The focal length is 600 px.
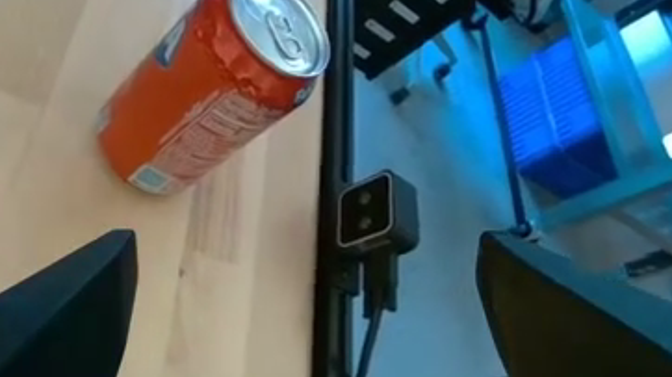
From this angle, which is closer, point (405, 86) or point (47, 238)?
point (47, 238)

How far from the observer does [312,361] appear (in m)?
0.36

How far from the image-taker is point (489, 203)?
2.35 m

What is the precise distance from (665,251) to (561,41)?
968mm

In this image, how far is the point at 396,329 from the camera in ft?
5.56

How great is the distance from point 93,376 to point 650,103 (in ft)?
9.97

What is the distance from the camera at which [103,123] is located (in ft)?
0.97

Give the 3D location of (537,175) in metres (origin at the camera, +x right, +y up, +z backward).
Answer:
(0.821, 0.060, -2.635)

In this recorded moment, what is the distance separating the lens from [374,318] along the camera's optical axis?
14.49 inches

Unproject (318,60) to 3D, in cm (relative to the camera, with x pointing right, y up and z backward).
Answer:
(-0.8, 5.6, -26.2)

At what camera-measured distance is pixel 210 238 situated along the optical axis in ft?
1.10

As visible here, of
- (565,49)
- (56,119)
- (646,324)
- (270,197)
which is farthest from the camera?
(565,49)

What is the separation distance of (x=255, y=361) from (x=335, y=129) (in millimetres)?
192

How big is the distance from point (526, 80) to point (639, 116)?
0.48 metres

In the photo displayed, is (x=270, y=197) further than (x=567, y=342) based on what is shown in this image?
Yes

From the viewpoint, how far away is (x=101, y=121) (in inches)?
11.84

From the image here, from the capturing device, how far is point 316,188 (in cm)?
41.9

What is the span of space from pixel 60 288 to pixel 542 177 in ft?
8.89

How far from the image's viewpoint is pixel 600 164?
2532mm

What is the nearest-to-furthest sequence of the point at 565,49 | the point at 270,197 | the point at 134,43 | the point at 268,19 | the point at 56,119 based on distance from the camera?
the point at 268,19 → the point at 56,119 → the point at 134,43 → the point at 270,197 → the point at 565,49

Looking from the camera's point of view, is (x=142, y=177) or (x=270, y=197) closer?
(x=142, y=177)

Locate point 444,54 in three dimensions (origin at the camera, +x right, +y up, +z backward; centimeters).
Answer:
(45.3, 57.5, -262.8)

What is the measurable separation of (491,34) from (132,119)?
3.08 m
